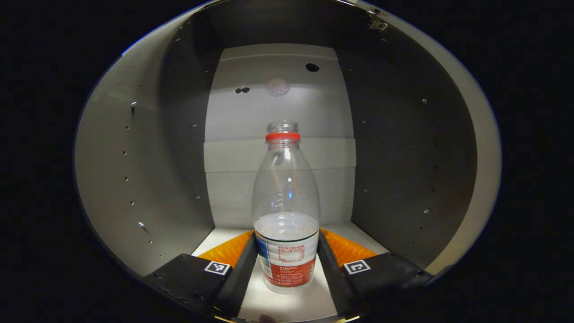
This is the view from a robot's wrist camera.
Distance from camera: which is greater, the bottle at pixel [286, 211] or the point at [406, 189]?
point at [406, 189]
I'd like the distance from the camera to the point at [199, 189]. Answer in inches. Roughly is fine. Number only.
10
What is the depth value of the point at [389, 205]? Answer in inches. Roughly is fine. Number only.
8
